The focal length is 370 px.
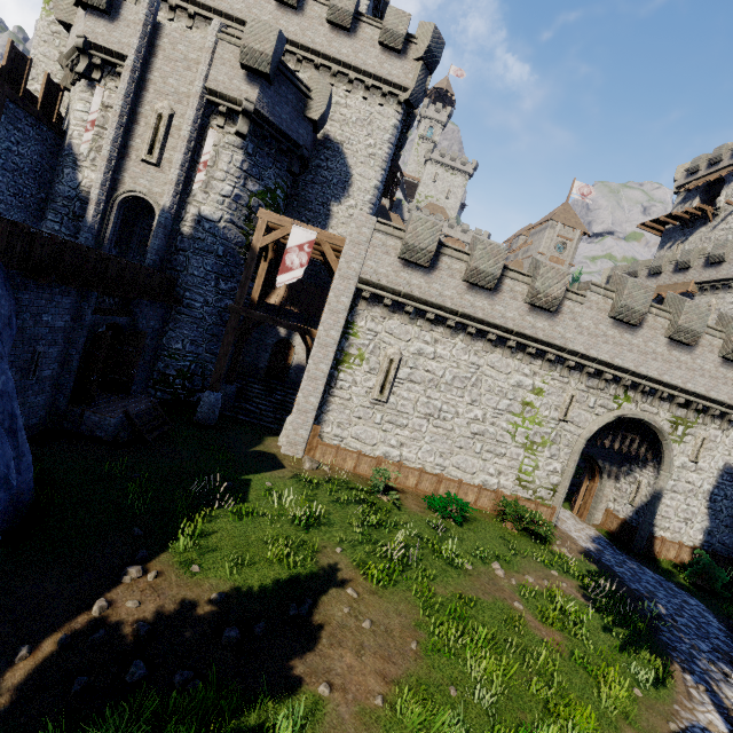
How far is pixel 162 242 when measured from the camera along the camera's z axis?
16.6m

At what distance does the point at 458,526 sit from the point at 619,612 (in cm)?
558

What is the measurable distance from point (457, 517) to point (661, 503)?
38.7 feet

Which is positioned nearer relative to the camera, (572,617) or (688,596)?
(572,617)

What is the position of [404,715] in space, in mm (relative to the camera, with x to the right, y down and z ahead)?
(661, 6010, 6316)

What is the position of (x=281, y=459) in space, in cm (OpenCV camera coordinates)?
(-353, 387, 1518)

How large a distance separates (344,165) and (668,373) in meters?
20.0

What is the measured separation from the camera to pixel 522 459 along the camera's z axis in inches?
691

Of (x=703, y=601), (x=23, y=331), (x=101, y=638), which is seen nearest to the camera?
(x=101, y=638)

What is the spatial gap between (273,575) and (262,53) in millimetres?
19752

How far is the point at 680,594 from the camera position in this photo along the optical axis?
15.0 m

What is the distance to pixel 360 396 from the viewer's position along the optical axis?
16.5 m

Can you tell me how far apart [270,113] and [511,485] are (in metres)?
20.9

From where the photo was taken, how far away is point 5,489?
6270mm

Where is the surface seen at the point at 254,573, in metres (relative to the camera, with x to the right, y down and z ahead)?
(-2.51, 4.65, 8.25)

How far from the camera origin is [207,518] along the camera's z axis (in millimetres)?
9680

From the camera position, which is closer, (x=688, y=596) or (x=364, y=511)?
(x=364, y=511)

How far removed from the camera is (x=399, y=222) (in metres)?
59.0

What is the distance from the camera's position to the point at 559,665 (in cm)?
870

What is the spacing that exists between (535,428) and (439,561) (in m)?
8.79

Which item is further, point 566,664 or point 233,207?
point 233,207

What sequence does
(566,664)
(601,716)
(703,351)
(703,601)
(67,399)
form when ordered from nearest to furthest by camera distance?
(601,716) → (566,664) → (67,399) → (703,601) → (703,351)

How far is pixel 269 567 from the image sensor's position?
8586 millimetres
